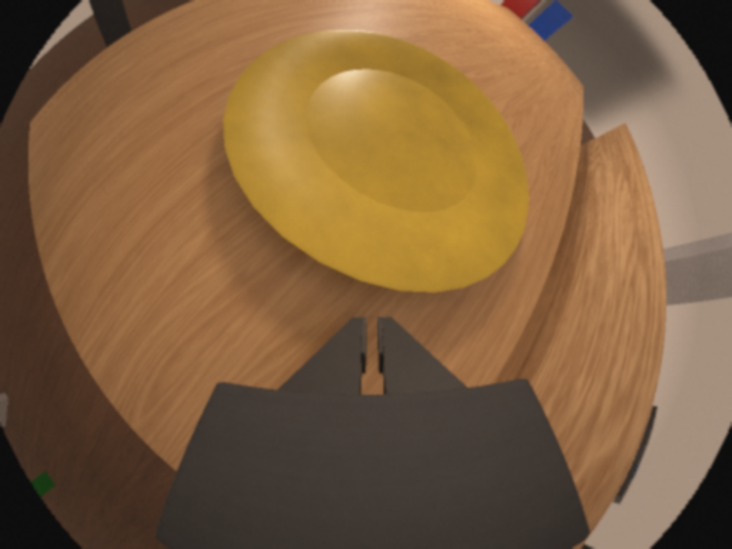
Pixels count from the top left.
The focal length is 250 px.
what is distance of the spot at pixel (631, 208) to the camera
Options: 13.7 cm | 23.8 cm | 41.6 cm
Answer: 41.6 cm
How far back from the lens is the spot at pixel (392, 32)?
Options: 70.5 cm | 38.1 cm | 130.3 cm | 20.6 cm
Answer: 20.6 cm
Compute the depth of the plate at pixel (378, 160) in camera coordinates.
Options: 16.2 cm | 4.1 cm | 6.4 cm | 10.2 cm
Answer: 16.2 cm
